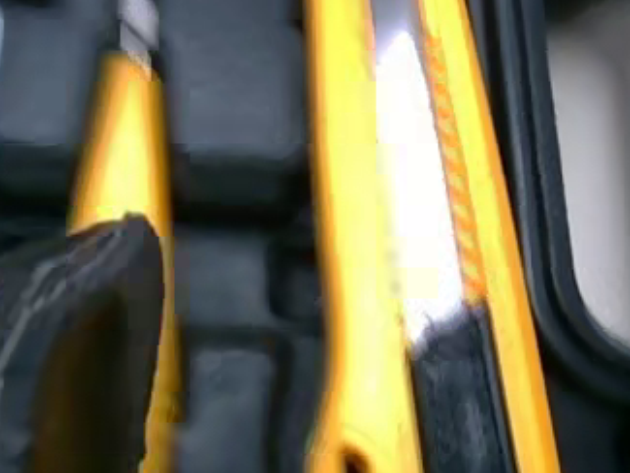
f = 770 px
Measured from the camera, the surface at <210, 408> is 118 millimetres away.
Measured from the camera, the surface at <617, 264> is 137 millimetres away.
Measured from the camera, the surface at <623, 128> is 151 millimetres away.
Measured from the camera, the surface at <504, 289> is 123 millimetres away.
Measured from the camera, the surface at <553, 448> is 114 millimetres away.
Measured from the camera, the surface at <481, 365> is 117 millimetres away.
